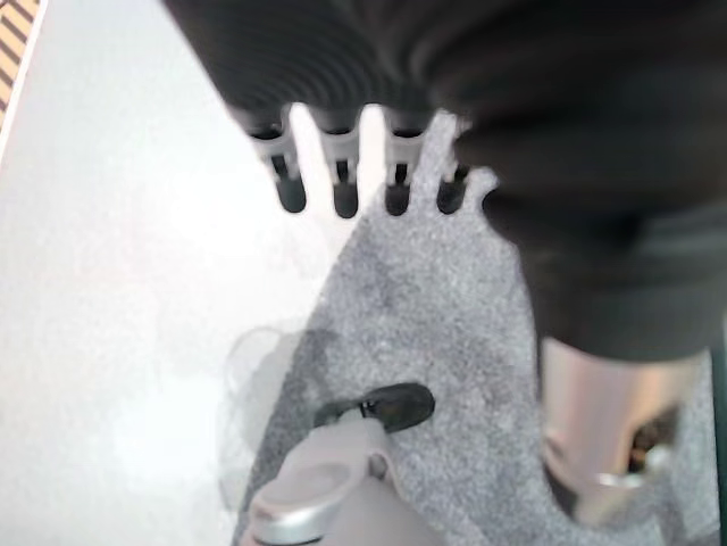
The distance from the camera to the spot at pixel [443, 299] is 650 mm.
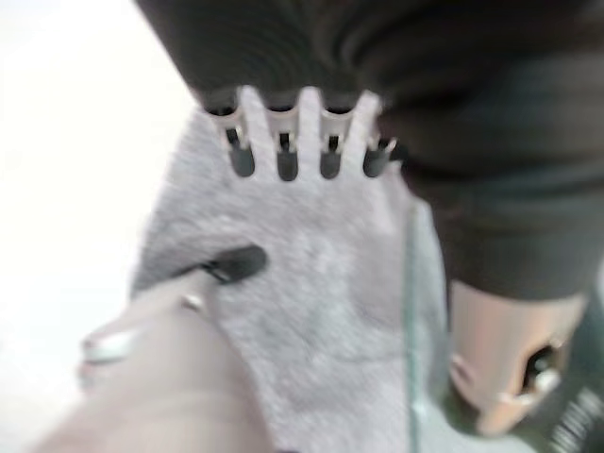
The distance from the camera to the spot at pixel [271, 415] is 629 mm.
